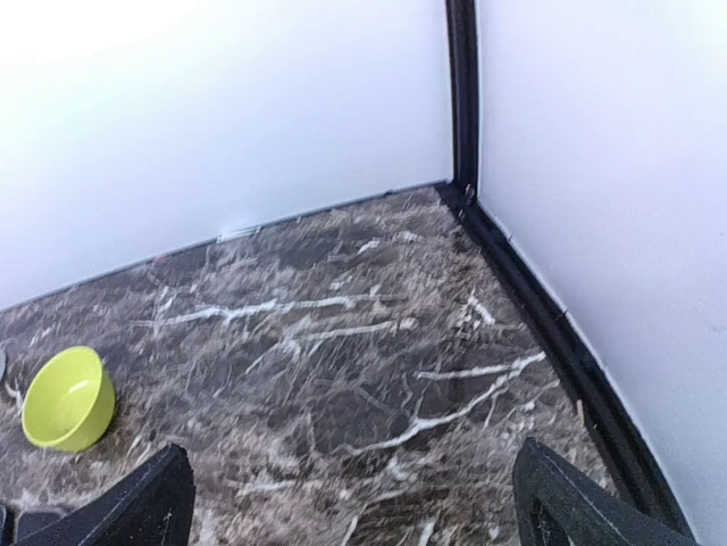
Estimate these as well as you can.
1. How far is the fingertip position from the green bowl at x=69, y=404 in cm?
39.5 cm
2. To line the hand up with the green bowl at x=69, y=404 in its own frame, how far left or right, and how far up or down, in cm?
left: 30.7 cm; down: 18.1 cm
